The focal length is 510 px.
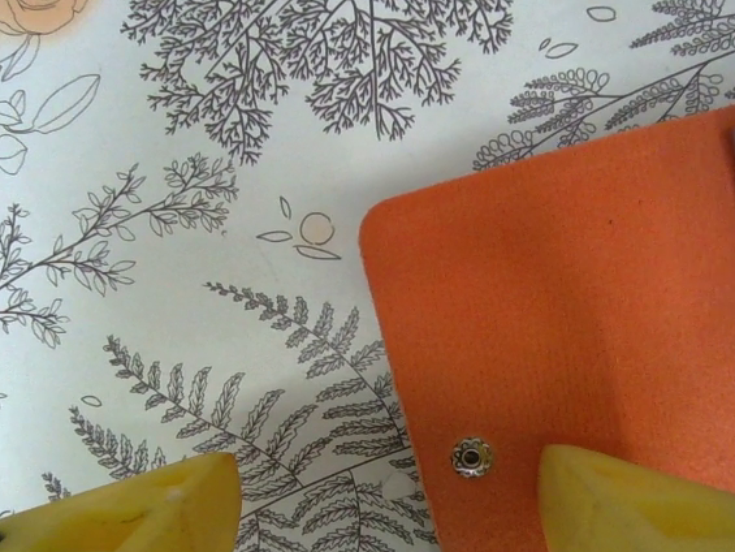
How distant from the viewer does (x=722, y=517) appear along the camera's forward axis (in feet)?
0.21

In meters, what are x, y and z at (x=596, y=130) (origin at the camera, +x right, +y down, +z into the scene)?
(0.046, -0.029, 0.101)

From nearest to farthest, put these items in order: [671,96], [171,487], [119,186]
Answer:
[171,487] < [671,96] < [119,186]

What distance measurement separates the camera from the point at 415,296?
0.10 metres

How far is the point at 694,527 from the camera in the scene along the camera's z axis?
0.07m

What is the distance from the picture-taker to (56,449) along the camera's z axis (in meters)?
0.12

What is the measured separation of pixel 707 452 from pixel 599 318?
0.03m

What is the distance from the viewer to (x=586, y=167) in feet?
0.30

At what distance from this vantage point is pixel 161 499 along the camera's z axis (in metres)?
0.07

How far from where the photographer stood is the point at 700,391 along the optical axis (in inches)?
3.49

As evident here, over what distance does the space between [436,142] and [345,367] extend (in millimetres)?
52

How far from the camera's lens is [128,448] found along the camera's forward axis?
119mm

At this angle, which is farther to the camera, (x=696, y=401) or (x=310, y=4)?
(x=310, y=4)

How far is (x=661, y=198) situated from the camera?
8.9 cm

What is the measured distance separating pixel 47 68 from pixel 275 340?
0.09 meters

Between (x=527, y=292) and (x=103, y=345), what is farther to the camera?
(x=103, y=345)

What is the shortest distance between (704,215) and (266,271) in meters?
0.09

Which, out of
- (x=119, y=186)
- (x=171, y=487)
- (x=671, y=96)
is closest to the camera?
(x=171, y=487)

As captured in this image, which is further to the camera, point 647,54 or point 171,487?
point 647,54

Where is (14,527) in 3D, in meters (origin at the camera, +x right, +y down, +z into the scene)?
(-0.046, 0.033, 0.066)

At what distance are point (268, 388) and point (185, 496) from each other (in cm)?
4.0

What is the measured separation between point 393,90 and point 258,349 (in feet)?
0.21

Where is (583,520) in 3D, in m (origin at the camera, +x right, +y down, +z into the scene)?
(0.032, 0.036, 0.073)
